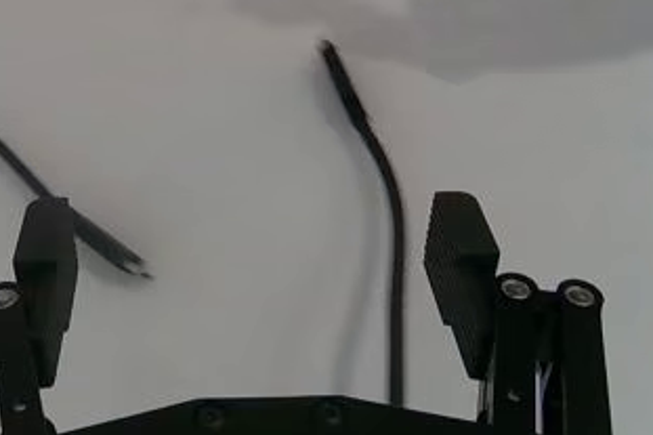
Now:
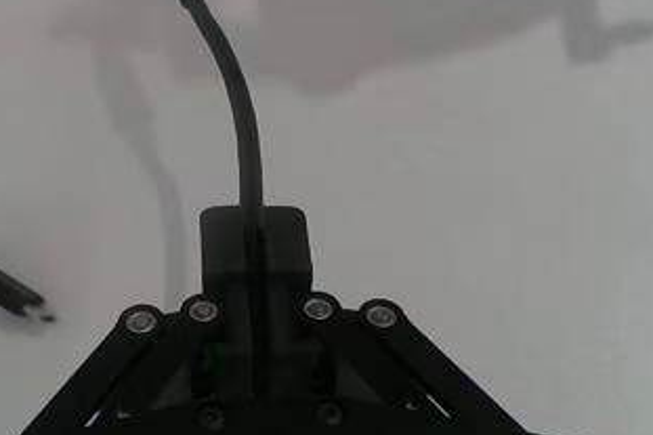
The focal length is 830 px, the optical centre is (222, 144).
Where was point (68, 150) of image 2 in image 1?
[179, 135]
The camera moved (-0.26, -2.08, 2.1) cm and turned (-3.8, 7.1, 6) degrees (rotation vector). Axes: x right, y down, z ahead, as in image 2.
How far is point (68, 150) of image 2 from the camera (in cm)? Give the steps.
Same point in image 1: (179, 135)
Lens distortion: small
With the camera's turn undone = (179, 135) rotated by (3.8, -7.1, -6) degrees = (71, 89)
Disparity in y = 89 - 150 = -61 px
Pixels from centre = 89 - 144 = -55 px
Depth = (focal length · move down - pixels from centre · move ahead) / disparity = (830 · (-2.08) - (-55) · 2.1) / (-61) = (-1726.4 - (-115.5)) / (-61) = -1610.9 / (-61) = 26.4 cm
